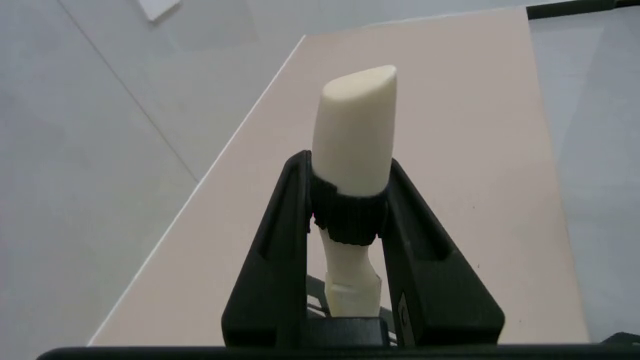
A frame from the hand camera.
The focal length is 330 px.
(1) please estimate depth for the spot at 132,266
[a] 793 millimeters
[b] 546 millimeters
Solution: b
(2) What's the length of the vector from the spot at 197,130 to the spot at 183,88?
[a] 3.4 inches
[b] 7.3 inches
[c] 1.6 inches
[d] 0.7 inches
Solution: a
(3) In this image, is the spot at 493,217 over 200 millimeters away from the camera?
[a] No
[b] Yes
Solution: b
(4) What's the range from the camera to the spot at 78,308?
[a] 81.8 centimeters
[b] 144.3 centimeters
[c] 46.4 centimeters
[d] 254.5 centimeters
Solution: c
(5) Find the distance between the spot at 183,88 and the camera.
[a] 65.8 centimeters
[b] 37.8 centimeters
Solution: a
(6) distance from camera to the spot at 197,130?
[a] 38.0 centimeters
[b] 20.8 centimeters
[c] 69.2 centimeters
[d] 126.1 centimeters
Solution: c
